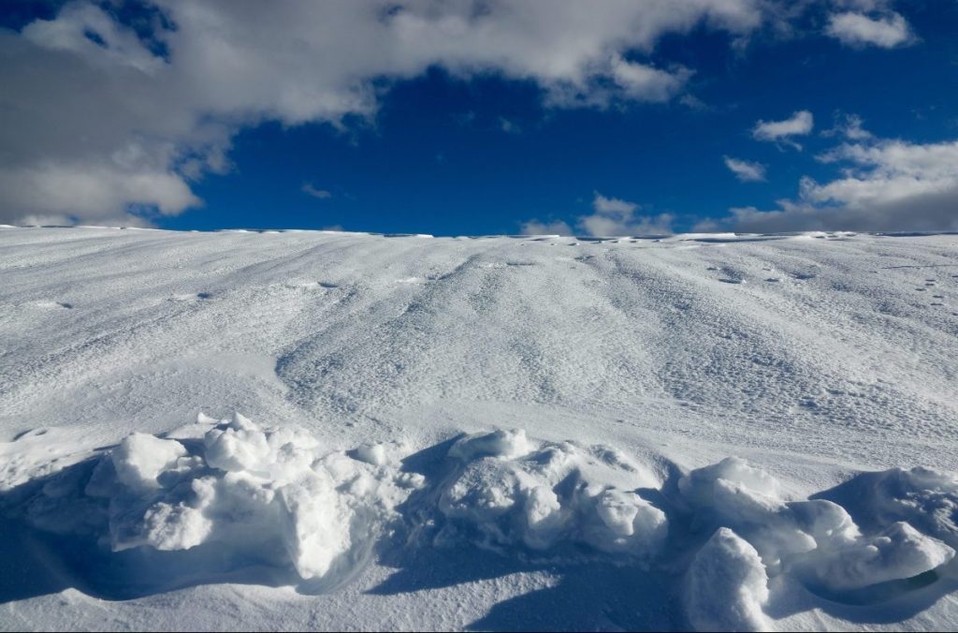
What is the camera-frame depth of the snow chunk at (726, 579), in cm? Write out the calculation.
Edge pixels: (726, 527), (726, 631)
Real size parallel to the image plane ≈ 28.5 cm
Apparent size = 631 - 527 = 104 px
Focal length ≈ 500 px
Distance = focal length × real size / apparent size = 500 × 28.5 / 104 = 137.0 cm
